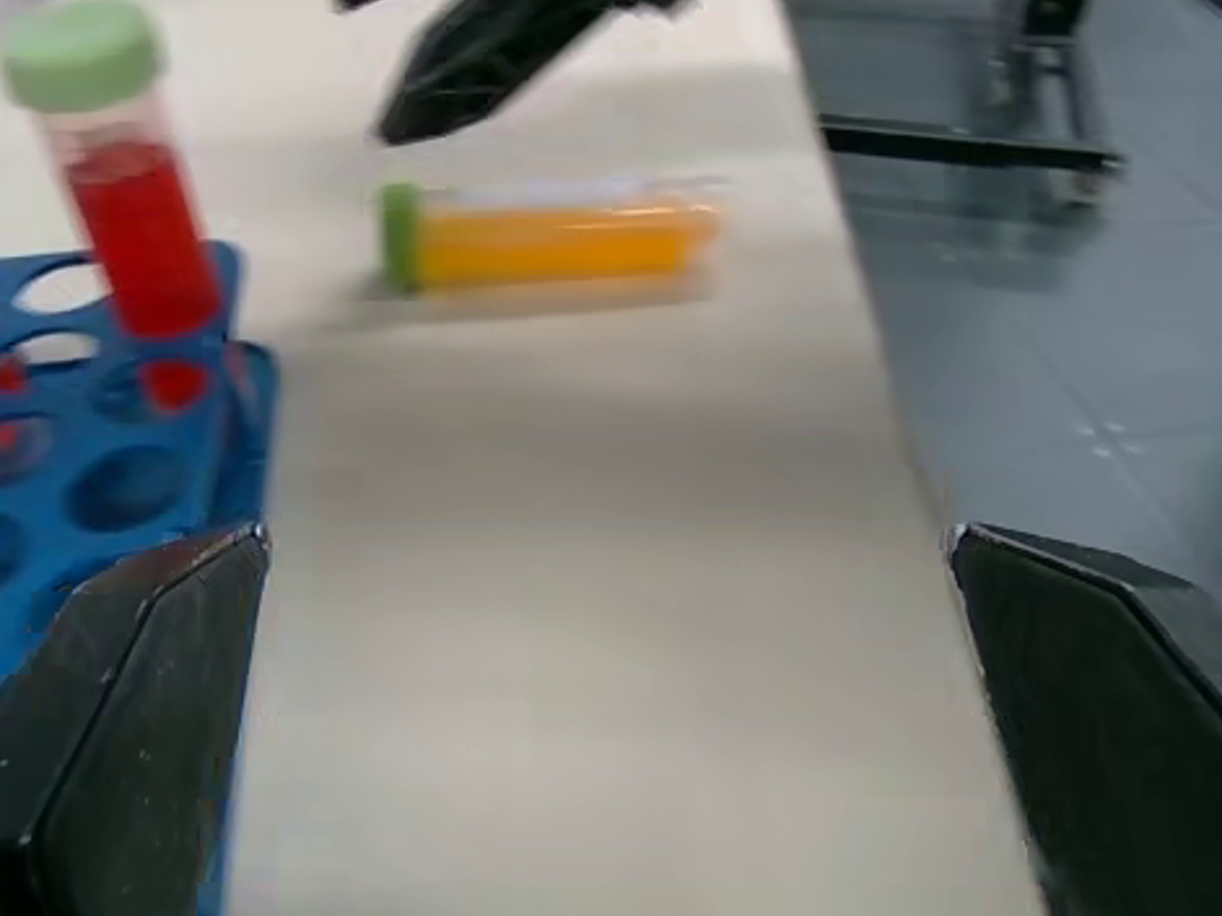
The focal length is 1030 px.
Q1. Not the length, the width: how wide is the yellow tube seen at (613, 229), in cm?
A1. ~3.0 cm

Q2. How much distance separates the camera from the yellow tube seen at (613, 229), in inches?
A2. ~13.1 in

